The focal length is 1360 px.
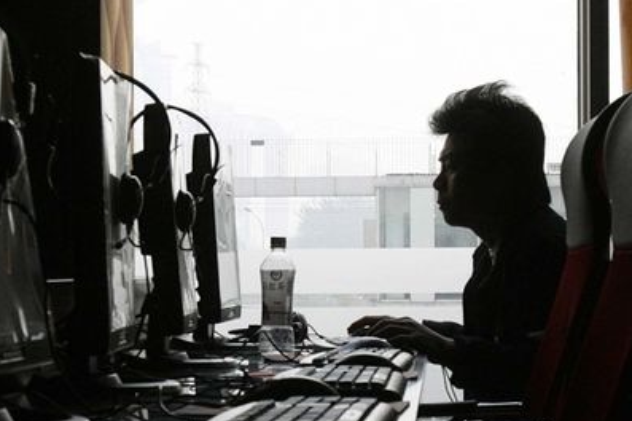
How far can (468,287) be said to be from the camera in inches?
152

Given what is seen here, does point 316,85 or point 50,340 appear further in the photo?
point 316,85

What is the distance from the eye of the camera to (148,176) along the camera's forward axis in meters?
2.60

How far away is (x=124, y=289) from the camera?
2.10m

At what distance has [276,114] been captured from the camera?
457cm

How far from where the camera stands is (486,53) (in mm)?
4536

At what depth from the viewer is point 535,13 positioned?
450 centimetres

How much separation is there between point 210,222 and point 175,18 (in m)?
1.46

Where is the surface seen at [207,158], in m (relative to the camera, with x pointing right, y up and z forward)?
(-0.27, 0.13, 3.35)

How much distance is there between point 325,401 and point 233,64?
2937 millimetres

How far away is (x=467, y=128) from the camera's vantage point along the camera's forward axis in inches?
140

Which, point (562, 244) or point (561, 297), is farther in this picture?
point (562, 244)

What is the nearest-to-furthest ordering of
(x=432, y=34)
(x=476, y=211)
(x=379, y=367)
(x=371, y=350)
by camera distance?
1. (x=379, y=367)
2. (x=371, y=350)
3. (x=476, y=211)
4. (x=432, y=34)

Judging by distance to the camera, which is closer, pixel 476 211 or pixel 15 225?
pixel 15 225

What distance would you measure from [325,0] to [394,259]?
2.91 feet

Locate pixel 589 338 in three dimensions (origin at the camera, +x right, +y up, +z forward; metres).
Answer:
(0.43, -0.20, 2.18)

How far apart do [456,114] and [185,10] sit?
4.23ft

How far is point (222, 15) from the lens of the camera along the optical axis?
455 centimetres

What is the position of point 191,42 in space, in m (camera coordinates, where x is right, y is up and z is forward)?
(-0.42, 0.56, 4.55)

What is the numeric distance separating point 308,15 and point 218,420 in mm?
3198

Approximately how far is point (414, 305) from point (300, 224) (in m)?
0.47

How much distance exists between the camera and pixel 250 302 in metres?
4.76

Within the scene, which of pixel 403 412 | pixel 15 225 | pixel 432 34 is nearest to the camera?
pixel 15 225
